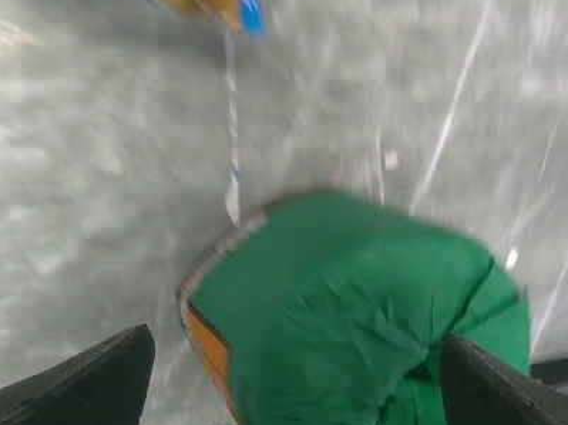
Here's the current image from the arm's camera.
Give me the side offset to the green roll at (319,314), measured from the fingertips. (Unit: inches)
right by 0.3
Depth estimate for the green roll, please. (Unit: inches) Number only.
6.7
